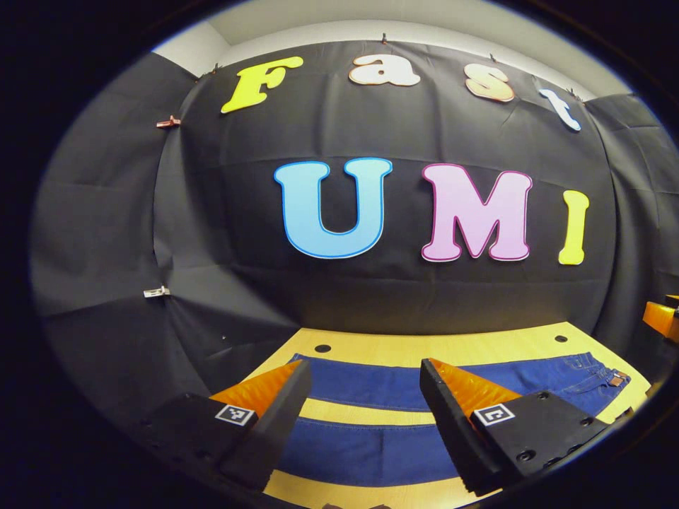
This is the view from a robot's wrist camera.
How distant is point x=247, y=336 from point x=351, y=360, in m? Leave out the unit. 0.418
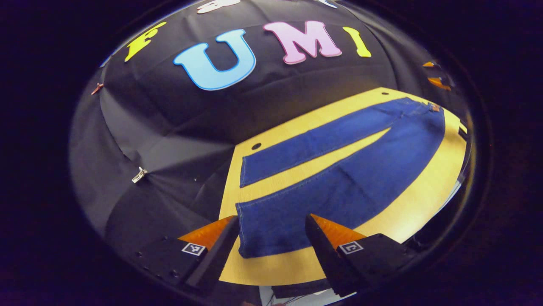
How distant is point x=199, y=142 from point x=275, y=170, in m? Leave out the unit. 0.459
